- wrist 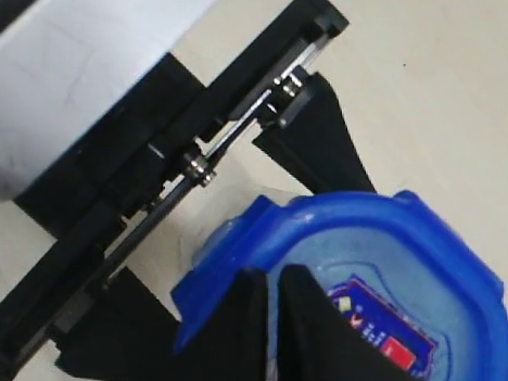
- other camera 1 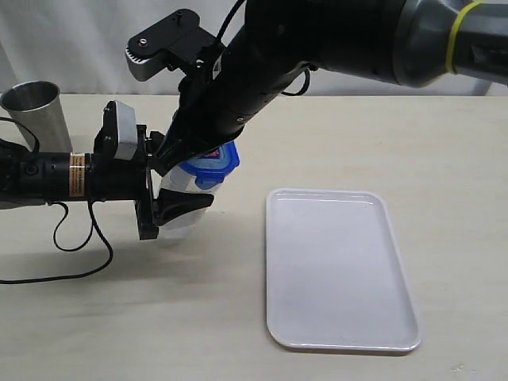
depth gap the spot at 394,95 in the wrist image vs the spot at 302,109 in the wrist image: 16.6 centimetres
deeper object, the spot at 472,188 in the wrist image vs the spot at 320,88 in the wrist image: the spot at 472,188 in the wrist image
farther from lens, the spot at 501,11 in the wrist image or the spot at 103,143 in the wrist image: the spot at 501,11 in the wrist image
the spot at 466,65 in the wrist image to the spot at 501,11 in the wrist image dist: 5.1 centimetres
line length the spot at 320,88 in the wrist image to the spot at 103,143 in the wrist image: 7.3 centimetres
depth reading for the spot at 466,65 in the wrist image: 35.7 centimetres
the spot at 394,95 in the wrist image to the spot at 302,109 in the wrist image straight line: 18.5 centimetres
